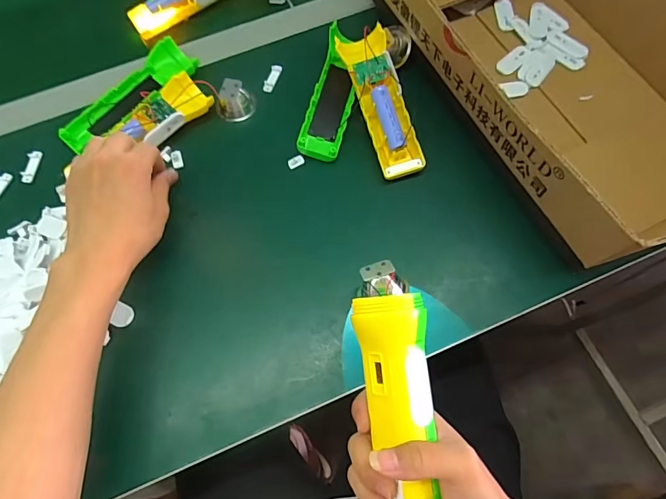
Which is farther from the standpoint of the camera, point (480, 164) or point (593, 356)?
point (593, 356)

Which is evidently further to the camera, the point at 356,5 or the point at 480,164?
the point at 356,5

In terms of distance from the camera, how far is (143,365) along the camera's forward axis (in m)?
0.367

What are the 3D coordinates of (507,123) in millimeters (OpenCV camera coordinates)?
(150, -108, 356)

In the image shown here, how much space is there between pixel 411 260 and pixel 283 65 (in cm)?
27.1

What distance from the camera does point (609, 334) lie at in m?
1.131

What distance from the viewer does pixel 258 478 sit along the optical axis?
55.4cm

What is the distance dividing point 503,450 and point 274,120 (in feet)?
1.486

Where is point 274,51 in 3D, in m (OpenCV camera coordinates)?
(-0.069, -0.232, 0.485)

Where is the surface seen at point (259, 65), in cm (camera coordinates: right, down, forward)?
(-8.5, -21.3, 47.8)

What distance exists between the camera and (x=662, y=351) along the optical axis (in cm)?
109.8

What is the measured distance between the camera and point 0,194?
0.431 metres

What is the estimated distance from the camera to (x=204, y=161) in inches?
17.31

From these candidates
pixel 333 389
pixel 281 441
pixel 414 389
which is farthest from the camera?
pixel 281 441

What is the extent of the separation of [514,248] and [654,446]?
2.930 ft

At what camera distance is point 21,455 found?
251mm

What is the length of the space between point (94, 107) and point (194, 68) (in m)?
0.115

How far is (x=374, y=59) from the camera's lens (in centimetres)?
42.3

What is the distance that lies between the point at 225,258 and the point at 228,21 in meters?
0.338

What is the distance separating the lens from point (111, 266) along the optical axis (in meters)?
0.315

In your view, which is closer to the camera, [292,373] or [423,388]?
[423,388]

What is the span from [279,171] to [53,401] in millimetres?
275

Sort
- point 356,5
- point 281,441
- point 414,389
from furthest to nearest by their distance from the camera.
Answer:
point 281,441
point 356,5
point 414,389
